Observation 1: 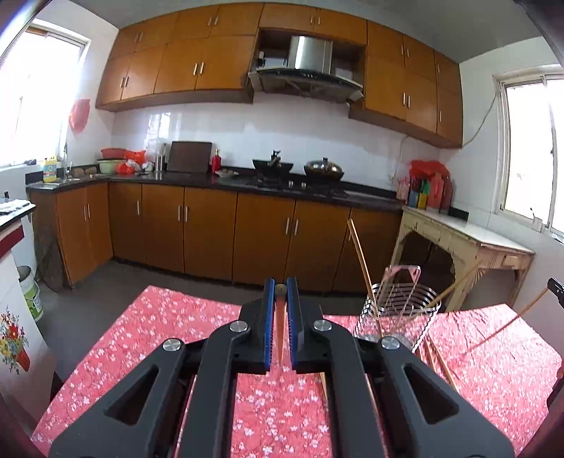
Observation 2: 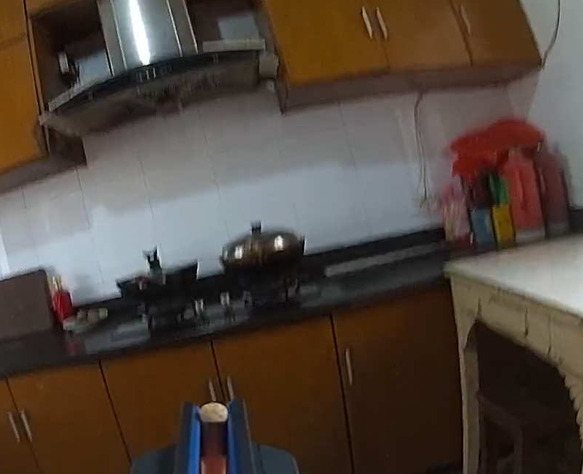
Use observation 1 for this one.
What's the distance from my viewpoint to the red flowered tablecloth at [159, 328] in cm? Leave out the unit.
31.4

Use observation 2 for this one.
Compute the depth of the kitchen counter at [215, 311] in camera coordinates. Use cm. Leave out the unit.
145.4

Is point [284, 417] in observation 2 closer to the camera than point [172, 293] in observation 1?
No.

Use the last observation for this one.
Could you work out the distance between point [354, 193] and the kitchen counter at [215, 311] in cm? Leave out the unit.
80.8

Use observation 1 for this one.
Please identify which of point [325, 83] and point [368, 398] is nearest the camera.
point [368, 398]

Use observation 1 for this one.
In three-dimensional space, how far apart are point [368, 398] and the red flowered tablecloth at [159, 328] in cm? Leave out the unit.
38.7

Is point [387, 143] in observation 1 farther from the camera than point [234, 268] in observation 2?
Yes.

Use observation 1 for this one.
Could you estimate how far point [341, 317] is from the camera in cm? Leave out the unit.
43.5

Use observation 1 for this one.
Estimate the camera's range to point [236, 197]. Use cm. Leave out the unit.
135.7

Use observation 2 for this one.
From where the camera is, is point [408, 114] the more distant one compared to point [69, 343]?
Yes.

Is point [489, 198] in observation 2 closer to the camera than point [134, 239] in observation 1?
No.

